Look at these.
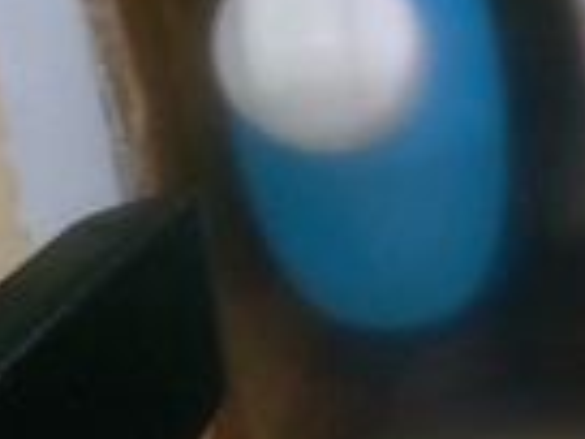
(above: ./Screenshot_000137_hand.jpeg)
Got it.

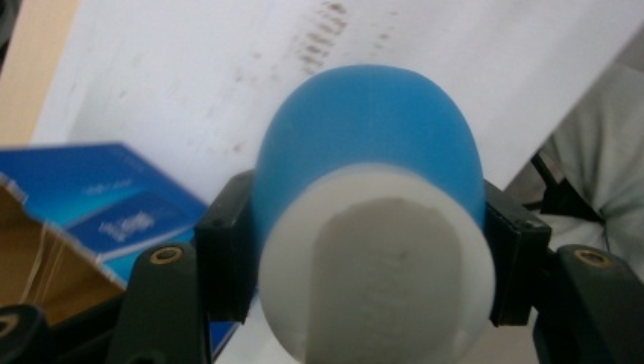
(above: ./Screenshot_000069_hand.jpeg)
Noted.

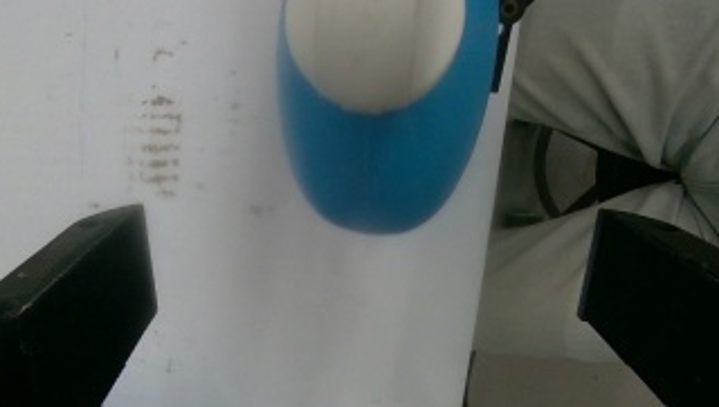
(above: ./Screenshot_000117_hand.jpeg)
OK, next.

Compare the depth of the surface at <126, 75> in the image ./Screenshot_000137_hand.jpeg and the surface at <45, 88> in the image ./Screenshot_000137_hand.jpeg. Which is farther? The surface at <45, 88> in the image ./Screenshot_000137_hand.jpeg
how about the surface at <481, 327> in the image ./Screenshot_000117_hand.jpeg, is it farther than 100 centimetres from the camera No
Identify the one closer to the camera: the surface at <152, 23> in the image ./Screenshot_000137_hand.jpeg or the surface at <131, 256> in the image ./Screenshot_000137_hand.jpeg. The surface at <131, 256> in the image ./Screenshot_000137_hand.jpeg
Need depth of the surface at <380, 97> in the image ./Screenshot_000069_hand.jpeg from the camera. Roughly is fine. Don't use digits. Seven centimetres
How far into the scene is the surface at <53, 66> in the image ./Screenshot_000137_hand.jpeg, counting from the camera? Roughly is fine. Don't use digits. Forty centimetres
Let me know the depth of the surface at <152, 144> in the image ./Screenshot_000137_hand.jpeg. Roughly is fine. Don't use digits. Twenty centimetres
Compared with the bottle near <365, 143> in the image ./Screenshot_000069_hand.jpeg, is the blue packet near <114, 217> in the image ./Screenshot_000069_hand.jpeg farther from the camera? Yes
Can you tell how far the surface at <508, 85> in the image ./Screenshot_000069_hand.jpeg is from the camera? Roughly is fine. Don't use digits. Thirty-one centimetres
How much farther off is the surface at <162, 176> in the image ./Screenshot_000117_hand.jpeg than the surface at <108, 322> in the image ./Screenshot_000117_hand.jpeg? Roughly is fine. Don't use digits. Twenty-seven centimetres
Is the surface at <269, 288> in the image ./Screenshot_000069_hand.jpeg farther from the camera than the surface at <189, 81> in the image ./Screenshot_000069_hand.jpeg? No
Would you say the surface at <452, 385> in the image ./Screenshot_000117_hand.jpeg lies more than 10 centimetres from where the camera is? Yes
